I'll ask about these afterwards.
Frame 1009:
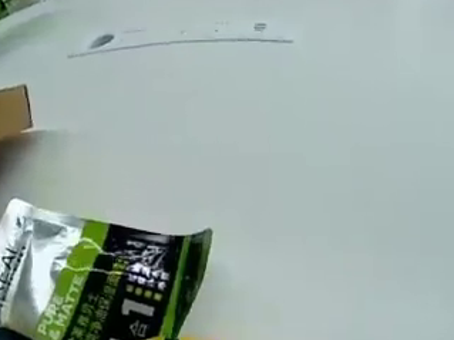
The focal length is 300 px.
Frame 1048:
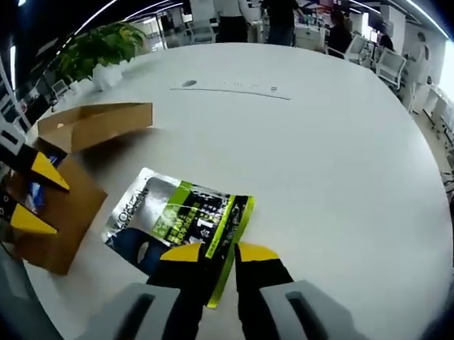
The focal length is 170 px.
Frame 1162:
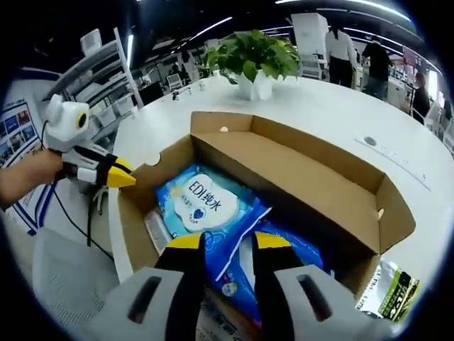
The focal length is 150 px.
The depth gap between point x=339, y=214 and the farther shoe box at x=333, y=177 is 3.1 inches.
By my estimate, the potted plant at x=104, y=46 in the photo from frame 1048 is 14.7 inches from the camera.
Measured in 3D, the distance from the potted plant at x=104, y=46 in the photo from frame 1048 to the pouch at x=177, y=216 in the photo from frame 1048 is 26.0 inches.
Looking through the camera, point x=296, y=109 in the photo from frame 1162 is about 16.9 inches away.
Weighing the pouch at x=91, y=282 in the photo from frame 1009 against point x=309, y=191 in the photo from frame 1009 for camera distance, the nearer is the pouch at x=91, y=282 in the photo from frame 1009.
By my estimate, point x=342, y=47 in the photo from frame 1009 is 10.9 inches from the camera.
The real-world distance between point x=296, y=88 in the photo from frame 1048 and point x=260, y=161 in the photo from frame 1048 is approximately 9.6 inches.
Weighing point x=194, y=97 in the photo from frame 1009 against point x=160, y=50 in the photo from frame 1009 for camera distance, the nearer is point x=194, y=97 in the photo from frame 1009.
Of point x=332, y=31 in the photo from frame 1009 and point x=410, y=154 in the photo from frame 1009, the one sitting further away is point x=332, y=31 in the photo from frame 1009.
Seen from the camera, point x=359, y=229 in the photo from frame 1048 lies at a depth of 5.6 inches.
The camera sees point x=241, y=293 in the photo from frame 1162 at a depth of 3.6 inches.
